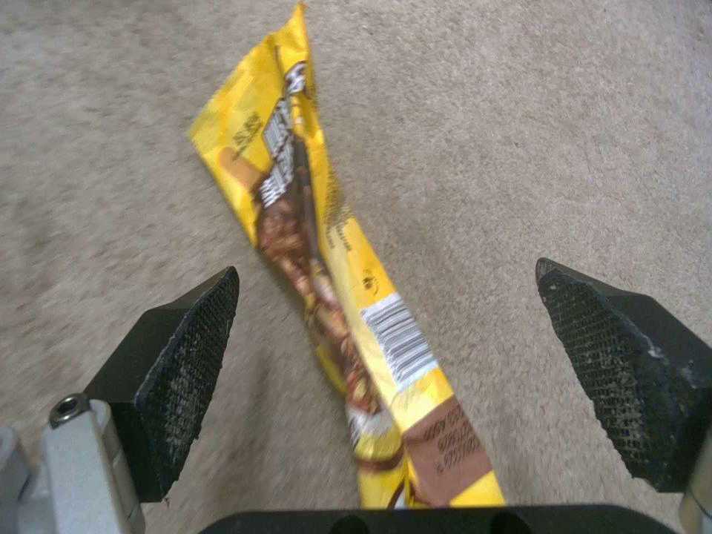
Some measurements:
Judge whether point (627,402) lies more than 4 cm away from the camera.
Yep.
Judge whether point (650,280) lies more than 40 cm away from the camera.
Nope.
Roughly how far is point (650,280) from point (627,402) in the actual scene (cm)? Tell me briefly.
Measured in 3D, the distance from point (650,280) to point (627,402) is 25.0 cm.
